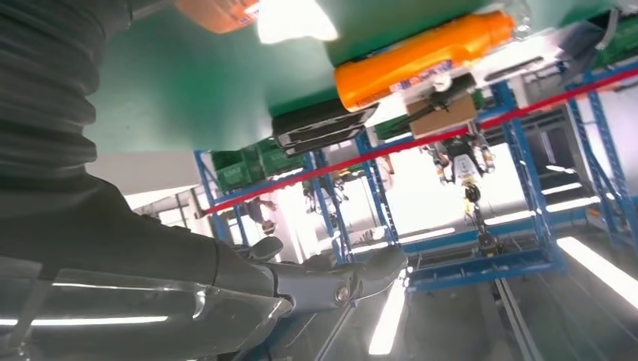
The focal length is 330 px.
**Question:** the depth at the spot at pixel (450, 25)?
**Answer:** That's 18.8 inches.

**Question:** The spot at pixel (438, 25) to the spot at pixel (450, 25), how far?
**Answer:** Around 0.9 inches, point to point.

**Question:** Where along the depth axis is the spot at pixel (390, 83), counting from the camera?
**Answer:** Roughly 20.3 inches from the viewpoint.

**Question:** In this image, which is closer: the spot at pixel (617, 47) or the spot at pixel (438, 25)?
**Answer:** I'd say the spot at pixel (438, 25).

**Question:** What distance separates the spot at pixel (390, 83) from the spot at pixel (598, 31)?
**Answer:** Around 21.6 inches, point to point.

